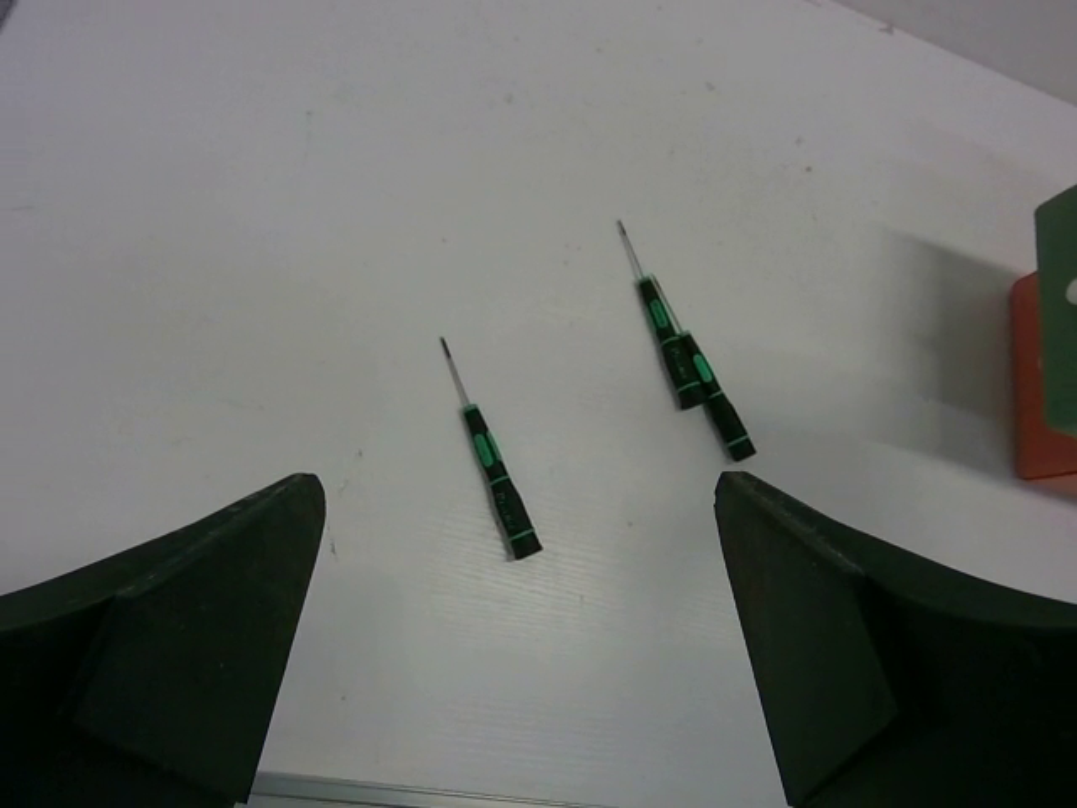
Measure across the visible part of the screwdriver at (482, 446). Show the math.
True size ~ 13.9 cm
Edge pixels: (440, 345), (528, 554)
Size in the image = sqrt((528 - 440)**2 + (554 - 345)**2) = 227 px
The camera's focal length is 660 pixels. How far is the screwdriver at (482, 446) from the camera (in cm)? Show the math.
Depth = focal length * true size / size in the image = 660 * 13.9 / 227 = 40.4 cm
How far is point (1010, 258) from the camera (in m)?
0.581
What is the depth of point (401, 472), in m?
0.383
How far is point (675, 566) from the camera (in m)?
0.416
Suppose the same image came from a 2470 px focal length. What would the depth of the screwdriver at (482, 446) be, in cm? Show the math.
Depth = focal length * true size / size in the image = 2470 * 13.9 / 227 = 151.2 cm
